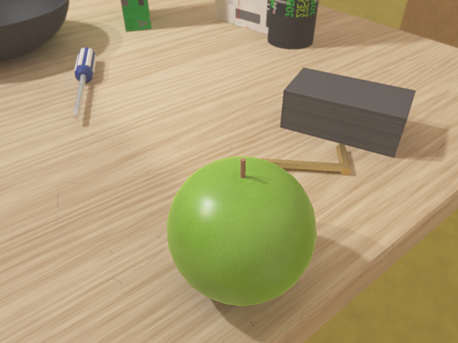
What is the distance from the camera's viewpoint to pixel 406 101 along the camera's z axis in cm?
31.5

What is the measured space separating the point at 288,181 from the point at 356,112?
148 millimetres

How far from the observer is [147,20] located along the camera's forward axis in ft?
1.763

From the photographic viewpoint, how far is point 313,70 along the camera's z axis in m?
0.360

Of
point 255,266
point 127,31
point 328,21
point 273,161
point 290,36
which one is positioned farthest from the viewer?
point 328,21

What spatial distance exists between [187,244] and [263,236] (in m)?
0.036

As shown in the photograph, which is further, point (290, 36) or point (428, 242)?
point (428, 242)

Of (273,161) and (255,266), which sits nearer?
(255,266)

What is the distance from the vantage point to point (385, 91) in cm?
32.8

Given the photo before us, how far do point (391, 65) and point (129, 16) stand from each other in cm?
34.4

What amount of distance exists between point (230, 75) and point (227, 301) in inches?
11.82

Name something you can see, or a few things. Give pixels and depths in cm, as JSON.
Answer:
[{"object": "hex key", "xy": [317, 166], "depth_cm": 30.0}, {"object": "block", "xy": [346, 110], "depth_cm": 31.3}]

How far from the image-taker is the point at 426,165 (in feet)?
1.019

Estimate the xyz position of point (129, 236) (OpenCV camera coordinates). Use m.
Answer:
(-0.065, 0.042, 0.253)

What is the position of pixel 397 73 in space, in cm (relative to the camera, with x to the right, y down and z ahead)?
(18.9, -11.0, 43.9)

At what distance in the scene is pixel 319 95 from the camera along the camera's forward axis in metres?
0.323

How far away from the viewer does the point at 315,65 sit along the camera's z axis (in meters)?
0.457

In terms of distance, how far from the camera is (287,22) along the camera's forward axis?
1.552 feet
